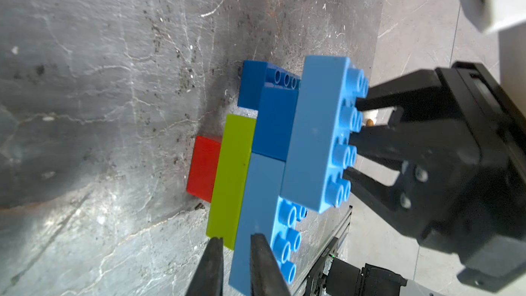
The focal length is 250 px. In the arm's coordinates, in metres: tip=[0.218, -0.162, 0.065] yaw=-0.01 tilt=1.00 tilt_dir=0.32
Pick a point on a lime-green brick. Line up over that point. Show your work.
Lime-green brick: pixel (236, 145)
Going straight down, the gripper lands at: (146, 206)
Gap right in the image ≈ 0.031 m
Gap up in the image ≈ 0.027 m
Image right, in the arm's axes = (cos(yaw), sin(yaw)) = (cos(-0.01), sin(-0.01)) = (1.000, -0.010)
Image up, in the arm's axes = (-sin(yaw), cos(yaw)) = (0.010, 1.000)
Move = gap right × image right + gap up × image up = 0.031 × (1.000, -0.010) + 0.027 × (0.010, 1.000) = (0.031, 0.027) m
Target = tip + move = (0.218, -0.162) + (0.031, 0.027) = (0.249, -0.135) m
Length of the move = √(0.031² + 0.027²) = 0.041 m
Lined up already (within 0.02 m)? 0.041 ≥ 0.02, so no
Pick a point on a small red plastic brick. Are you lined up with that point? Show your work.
Small red plastic brick: pixel (206, 150)
Going straight down, the gripper lands at: (146, 206)
Gap right in the image ≈ 0.035 m
Gap up in the image ≈ 0.019 m
Image right, in the arm's axes = (cos(yaw), sin(yaw)) = (cos(-0.01), sin(-0.01)) = (1.000, -0.010)
Image up, in the arm's axes = (-sin(yaw), cos(yaw)) = (0.010, 1.000)
Move = gap right × image right + gap up × image up = 0.035 × (1.000, -0.010) + 0.019 × (0.010, 1.000) = (0.035, 0.019) m
Target = tip + move = (0.218, -0.162) + (0.035, 0.019) = (0.253, -0.143) m
Length of the move = √(0.035² + 0.019²) = 0.040 m
Lined up (within 0.02 m)? 0.040 ≥ 0.02, so no
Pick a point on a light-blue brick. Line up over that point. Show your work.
Light-blue brick: pixel (322, 153)
Going straight down, the gripper lands at: (146, 206)
Gap right in the image ≈ 0.036 m
Gap up in the image ≈ 0.030 m
Image right, in the arm's axes = (cos(yaw), sin(yaw)) = (cos(-0.01), sin(-0.01)) = (1.000, -0.010)
Image up, in the arm's axes = (-sin(yaw), cos(yaw)) = (0.010, 1.000)
Move = gap right × image right + gap up × image up = 0.036 × (1.000, -0.010) + 0.030 × (0.010, 1.000) = (0.036, 0.030) m
Target = tip + move = (0.218, -0.162) + (0.036, 0.030) = (0.254, -0.132) m
Length of the move = √(0.036² + 0.030²) = 0.047 m
Lined up already (within 0.02 m)? 0.047 ≥ 0.02, so no
